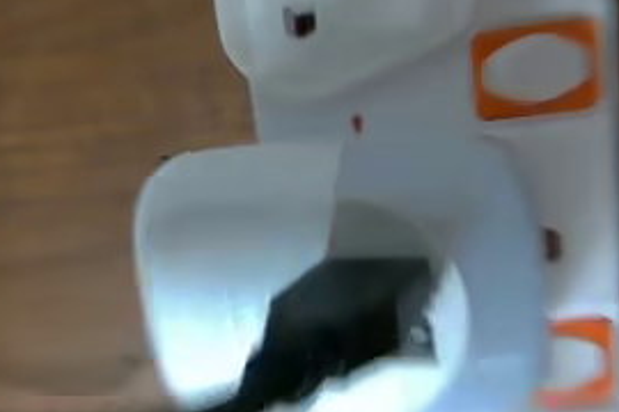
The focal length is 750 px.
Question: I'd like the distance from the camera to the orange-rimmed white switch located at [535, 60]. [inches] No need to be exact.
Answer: 5 inches

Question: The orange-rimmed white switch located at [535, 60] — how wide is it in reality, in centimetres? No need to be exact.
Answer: 2 centimetres

